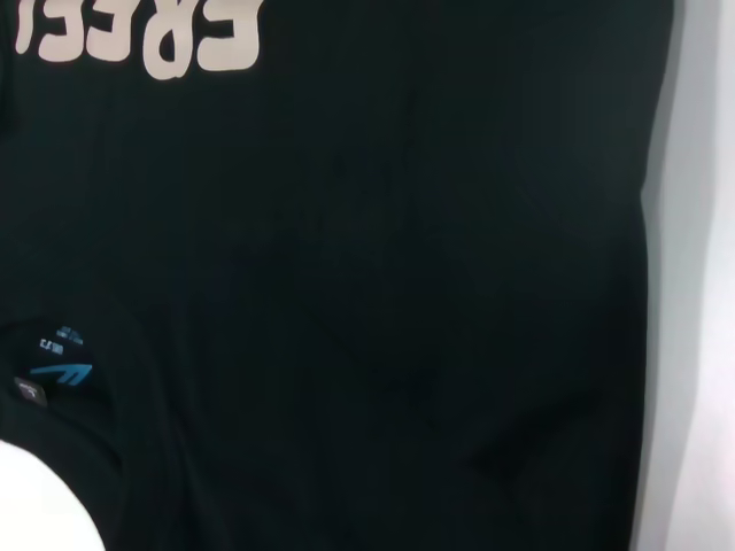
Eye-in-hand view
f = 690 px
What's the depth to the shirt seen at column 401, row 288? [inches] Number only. 9.5
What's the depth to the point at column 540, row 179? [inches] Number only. 8.6
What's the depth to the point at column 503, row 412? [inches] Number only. 8.6
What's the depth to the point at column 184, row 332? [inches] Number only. 11.5
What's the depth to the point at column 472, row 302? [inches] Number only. 8.9
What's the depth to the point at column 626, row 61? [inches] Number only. 8.2
